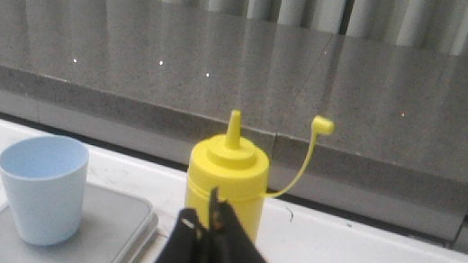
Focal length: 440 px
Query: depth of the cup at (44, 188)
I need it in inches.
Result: The depth is 14.4 in.
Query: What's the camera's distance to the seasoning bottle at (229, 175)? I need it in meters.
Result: Depth: 0.321 m.
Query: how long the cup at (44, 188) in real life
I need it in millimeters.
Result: Around 99 mm, longest side.
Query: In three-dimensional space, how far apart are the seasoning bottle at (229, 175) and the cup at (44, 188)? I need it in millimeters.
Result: Straight line: 156 mm.
